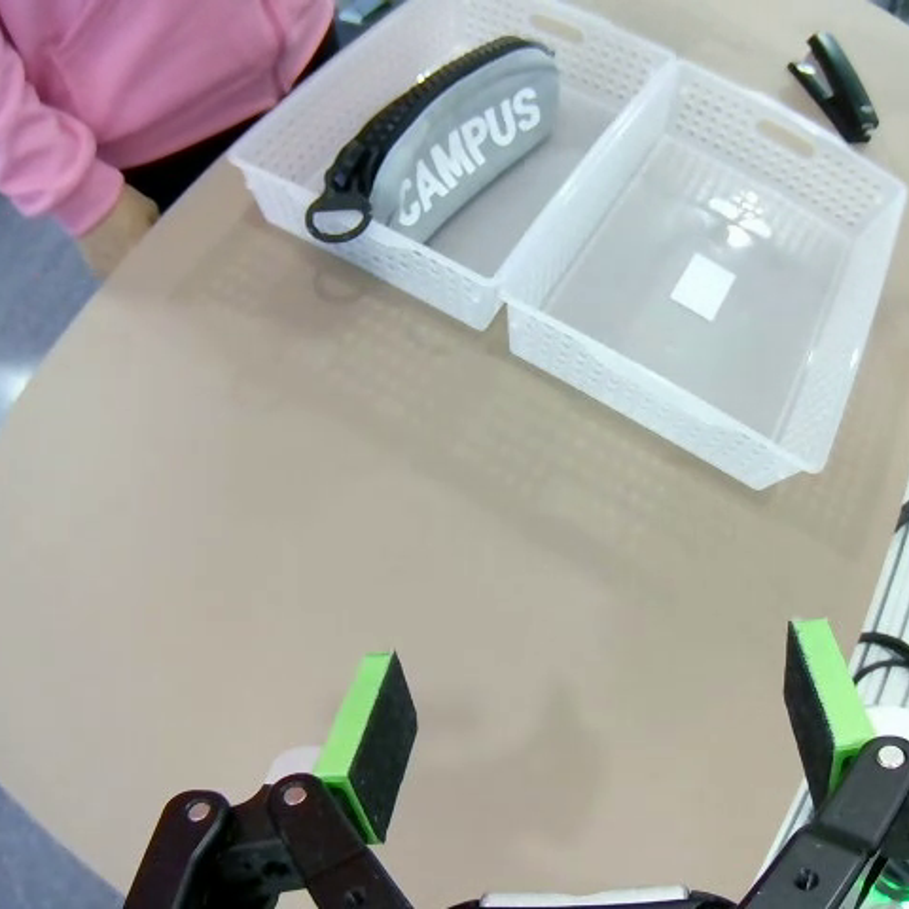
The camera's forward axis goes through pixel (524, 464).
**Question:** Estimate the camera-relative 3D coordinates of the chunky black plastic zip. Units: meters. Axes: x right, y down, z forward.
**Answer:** (-0.106, -0.192, 0.396)

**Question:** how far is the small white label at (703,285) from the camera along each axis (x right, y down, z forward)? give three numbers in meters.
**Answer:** (0.131, -0.135, 0.489)

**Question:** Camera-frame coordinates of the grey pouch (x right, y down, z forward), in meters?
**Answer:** (-0.056, -0.228, 0.438)

